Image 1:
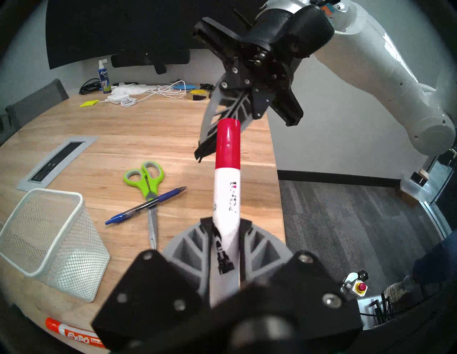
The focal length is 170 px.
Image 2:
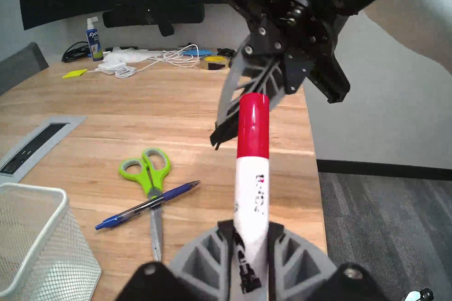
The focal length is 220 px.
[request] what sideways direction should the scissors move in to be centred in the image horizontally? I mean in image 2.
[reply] right
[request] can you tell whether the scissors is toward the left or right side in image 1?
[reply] left
